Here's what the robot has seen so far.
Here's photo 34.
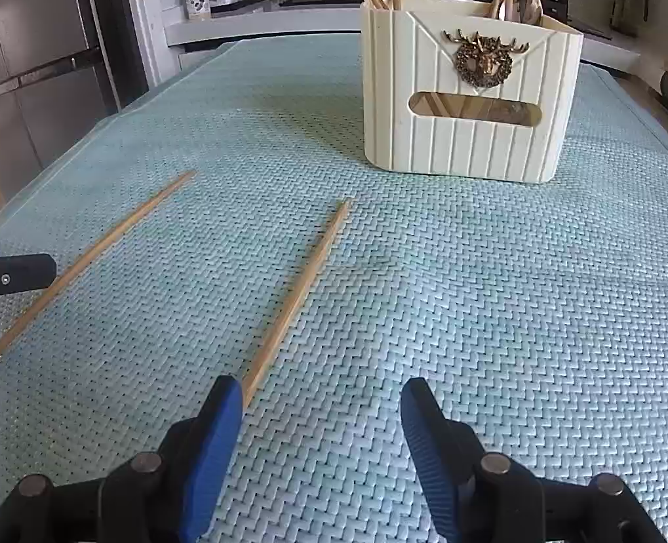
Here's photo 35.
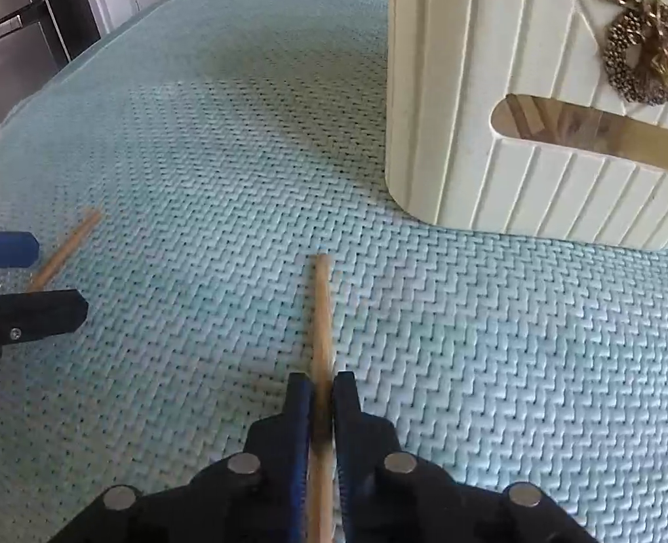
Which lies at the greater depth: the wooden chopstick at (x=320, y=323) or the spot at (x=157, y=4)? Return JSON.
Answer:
{"estimate": "spot at (x=157, y=4)"}
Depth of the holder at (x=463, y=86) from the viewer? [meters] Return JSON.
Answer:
{"estimate_m": 0.109}
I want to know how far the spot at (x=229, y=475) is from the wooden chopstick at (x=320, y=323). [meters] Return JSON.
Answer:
{"estimate_m": 0.072}
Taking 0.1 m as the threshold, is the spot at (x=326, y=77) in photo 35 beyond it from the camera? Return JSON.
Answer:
{"estimate": true}
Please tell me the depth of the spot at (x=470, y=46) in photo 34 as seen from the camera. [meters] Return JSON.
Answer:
{"estimate_m": 0.221}
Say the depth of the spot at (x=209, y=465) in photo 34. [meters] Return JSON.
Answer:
{"estimate_m": 0.081}
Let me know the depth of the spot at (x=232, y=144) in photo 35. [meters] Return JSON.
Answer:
{"estimate_m": 0.208}
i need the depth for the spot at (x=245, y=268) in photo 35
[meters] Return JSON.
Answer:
{"estimate_m": 0.157}
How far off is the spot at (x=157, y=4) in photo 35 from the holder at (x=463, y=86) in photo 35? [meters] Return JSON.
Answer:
{"estimate_m": 0.533}
